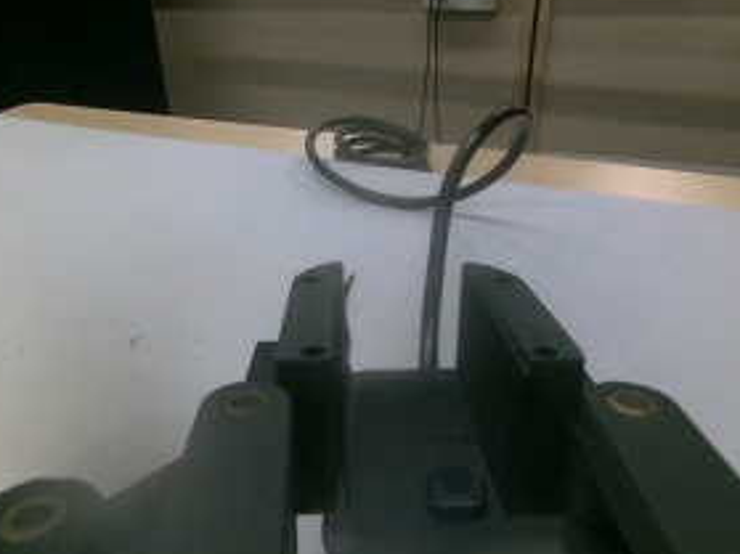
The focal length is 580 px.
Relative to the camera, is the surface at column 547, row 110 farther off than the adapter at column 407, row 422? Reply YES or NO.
YES
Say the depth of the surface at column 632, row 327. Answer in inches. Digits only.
10.3
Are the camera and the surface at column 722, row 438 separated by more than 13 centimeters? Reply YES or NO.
YES
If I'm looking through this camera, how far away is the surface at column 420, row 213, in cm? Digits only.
35.9
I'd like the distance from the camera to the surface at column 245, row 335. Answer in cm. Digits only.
26.8
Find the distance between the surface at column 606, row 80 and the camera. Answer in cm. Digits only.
133.3
